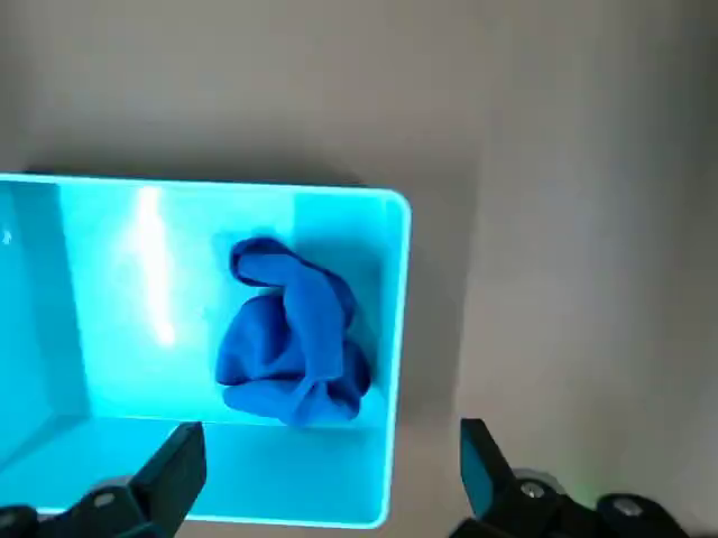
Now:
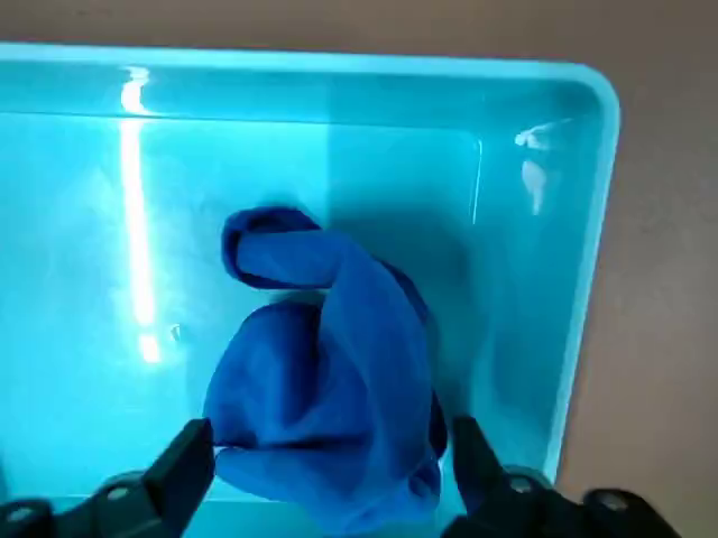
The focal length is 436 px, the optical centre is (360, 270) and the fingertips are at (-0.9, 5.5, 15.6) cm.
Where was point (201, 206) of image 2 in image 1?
[215, 237]
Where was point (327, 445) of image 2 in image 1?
[287, 377]
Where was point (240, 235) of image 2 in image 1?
[240, 256]
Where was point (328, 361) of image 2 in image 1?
[290, 327]
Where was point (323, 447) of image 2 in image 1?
[285, 378]
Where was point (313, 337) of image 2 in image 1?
[282, 314]
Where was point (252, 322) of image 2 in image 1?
[247, 306]
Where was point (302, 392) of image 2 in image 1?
[275, 346]
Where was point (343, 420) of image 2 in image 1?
[296, 361]
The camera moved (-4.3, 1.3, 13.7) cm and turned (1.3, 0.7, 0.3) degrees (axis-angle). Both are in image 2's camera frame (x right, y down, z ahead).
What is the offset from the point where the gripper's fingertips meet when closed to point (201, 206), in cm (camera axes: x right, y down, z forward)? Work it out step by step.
Match in image 1: (215, 237)
Lens distortion: small
With the camera's turn undone = (215, 237) rotated by (-1.3, -0.7, -0.3) degrees = (209, 248)
Shift in y = 248 - 206 = 42 px
Pixels from centre = 248 - 270 = -22 px
Depth = (focal length * move down - pixels from centre * move ahead) / shift = (436 * 1.3 - (-22) * 13.7) / 42 = (566.8 - (-301.4)) / 42 = 868.2 / 42 = 20.7 cm
Right of the camera = (x - centre x) * depth / focal length = (201 - 360) * 20.7 / 436 = -7.5 cm
Down from the camera = (y - centre y) * depth / focal length = (206 - 270) * 20.7 / 436 = -3.0 cm
Offset = (right, down, depth) - fingertips = (-7.5, -3.0, 20.7) - (-0.9, 5.5, 15.6) = (-6.6, -8.5, 5.1) cm
Between the fingers? no
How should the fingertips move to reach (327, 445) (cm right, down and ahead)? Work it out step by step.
Match in image 1: (287, 377)
Lens distortion: small
With the camera's turn undone = (287, 377) rotated by (-1.3, -0.7, -0.3) degrees = (282, 388)
Shift in y = 388 - 445 = -57 px
Pixels from centre = 388 - 270 = 118 px
Depth = (focal length * move down - pixels from centre * move ahead) / shift = (436 * 1.3 - 118 * 13.7) / (-57) = (566.8 - 1616.6) / (-57) = -1049.8 / (-57) = 18.4 cm
Right of the camera = (x - centre x) * depth / focal length = (327 - 360) * 18.4 / 436 = -1.4 cm
Down from the camera = (y - centre y) * depth / focal length = (445 - 270) * 18.4 / 436 = 7.4 cm
Offset = (right, down, depth) - fingertips = (-1.4, 7.4, 18.4) - (-0.9, 5.5, 15.6) = (-0.5, 1.9, 2.8) cm
Between the fingers? no
